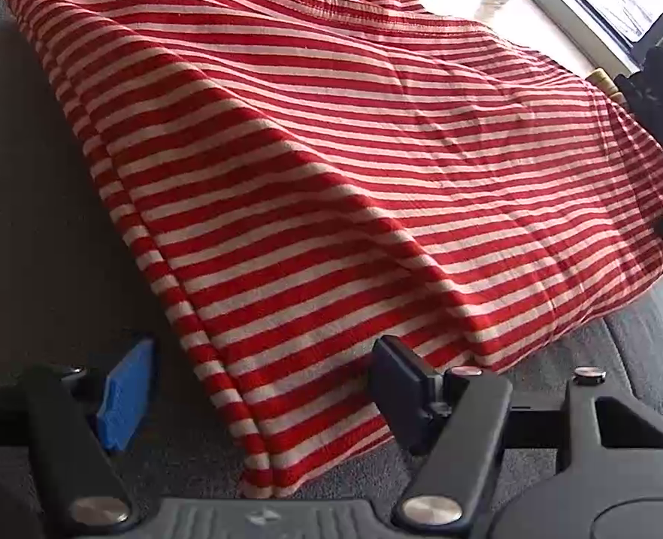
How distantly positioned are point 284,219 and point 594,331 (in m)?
0.24

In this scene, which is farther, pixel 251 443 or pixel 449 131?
pixel 449 131

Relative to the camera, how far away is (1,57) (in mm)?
219

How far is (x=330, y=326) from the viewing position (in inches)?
6.93

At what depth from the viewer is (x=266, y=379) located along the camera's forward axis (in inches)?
6.33

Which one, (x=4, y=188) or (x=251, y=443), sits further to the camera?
(x=4, y=188)

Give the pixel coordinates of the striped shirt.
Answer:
[330,162]

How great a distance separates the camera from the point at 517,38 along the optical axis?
0.94m

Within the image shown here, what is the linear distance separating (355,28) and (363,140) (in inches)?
4.78

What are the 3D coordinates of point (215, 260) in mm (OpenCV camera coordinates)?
(-36, -3, 171)

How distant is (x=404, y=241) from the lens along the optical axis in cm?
19.2

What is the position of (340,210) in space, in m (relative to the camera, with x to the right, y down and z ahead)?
(0.003, -0.020, 0.188)

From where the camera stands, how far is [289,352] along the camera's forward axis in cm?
16.7

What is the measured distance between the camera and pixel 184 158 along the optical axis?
7.07 inches

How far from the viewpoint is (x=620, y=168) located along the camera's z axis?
0.39m

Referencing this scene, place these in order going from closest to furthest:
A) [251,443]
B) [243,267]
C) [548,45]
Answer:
[251,443]
[243,267]
[548,45]

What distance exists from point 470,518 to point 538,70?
0.44m

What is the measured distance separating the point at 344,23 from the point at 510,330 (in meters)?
0.21
